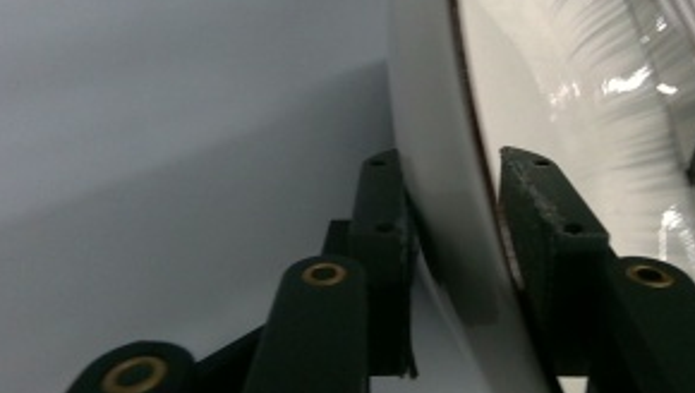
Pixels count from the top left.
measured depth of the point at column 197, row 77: 156 millimetres.
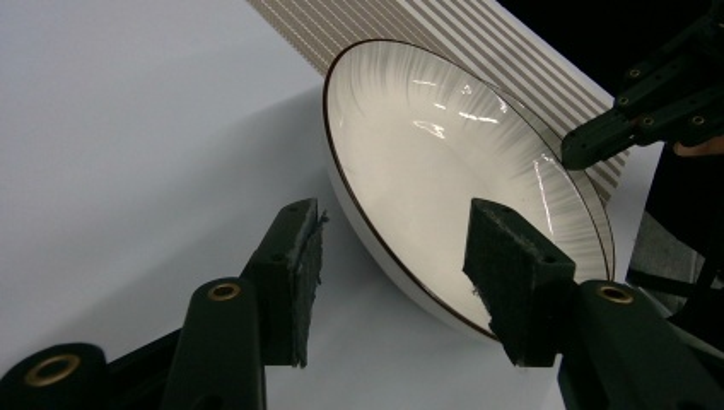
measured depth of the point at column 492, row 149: 261 millimetres.
